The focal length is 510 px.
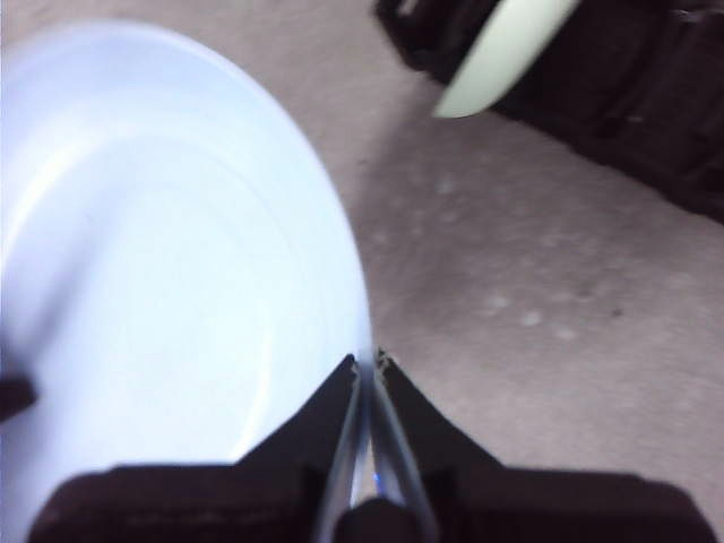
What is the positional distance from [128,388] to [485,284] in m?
0.262

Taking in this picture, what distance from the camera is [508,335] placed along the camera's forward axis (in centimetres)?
36.6

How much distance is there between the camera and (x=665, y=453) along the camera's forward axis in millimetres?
334

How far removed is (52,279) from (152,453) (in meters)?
0.068

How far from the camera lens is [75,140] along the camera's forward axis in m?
0.165

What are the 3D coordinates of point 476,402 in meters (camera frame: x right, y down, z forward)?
(0.077, 0.096, 0.371)

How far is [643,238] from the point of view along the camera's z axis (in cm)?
34.3

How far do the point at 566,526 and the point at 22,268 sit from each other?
189 mm

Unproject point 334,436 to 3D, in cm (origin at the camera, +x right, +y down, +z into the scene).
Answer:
(-0.6, 2.9, 8.9)

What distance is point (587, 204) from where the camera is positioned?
354 mm

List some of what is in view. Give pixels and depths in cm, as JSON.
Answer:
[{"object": "rack", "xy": [634, 102], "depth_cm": 33.7}]

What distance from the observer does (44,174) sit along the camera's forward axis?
6.70 inches

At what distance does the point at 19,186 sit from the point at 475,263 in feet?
0.927

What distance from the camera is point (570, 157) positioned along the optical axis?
1.177 ft

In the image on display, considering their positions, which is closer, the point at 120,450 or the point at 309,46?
the point at 120,450

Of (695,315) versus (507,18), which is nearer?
(507,18)

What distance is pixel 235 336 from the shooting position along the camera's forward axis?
15.8 cm

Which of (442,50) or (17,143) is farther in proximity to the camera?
(442,50)
